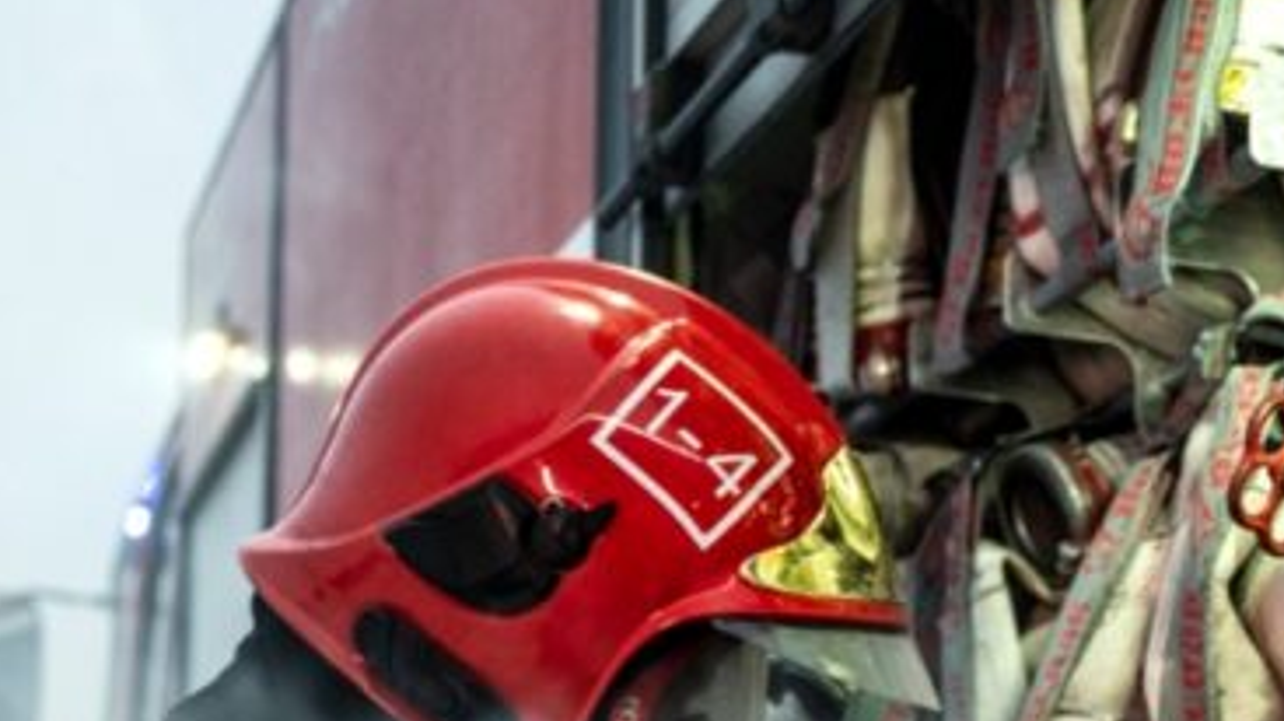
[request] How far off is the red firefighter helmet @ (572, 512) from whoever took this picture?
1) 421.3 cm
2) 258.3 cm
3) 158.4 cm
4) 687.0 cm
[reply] 3
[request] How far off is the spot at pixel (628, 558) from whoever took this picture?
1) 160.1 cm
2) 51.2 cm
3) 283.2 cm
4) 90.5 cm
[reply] 1
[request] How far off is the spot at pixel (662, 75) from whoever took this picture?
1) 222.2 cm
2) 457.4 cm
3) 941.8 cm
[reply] 1
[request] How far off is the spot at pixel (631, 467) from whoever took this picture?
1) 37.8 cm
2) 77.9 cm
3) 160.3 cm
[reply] 3
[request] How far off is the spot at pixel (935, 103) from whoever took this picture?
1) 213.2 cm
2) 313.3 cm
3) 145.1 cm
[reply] 1
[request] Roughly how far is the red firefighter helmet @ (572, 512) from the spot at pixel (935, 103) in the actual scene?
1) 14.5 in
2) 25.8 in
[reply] 2
